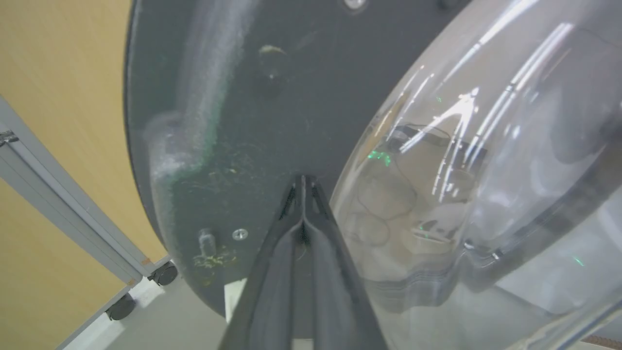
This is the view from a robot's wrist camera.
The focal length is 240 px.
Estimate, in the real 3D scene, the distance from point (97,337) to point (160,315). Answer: 17 cm
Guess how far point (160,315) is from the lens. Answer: 60 cm
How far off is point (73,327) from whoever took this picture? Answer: 55 cm
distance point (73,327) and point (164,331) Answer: 24 cm
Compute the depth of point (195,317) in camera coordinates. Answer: 58 cm
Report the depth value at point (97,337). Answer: 57 cm
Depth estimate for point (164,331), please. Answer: 56 cm
